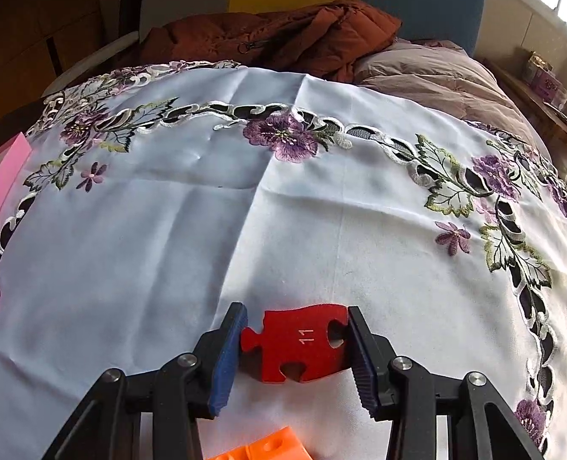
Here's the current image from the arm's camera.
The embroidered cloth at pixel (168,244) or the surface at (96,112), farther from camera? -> That would be the surface at (96,112).
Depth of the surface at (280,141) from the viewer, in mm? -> Around 188mm.
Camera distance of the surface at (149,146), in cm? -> The camera is 17.9cm from the surface at (149,146).
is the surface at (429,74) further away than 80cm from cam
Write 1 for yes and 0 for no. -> 0
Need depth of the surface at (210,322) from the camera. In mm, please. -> Its depth is about 112mm.
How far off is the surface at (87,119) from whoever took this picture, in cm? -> Close to 21.8cm.
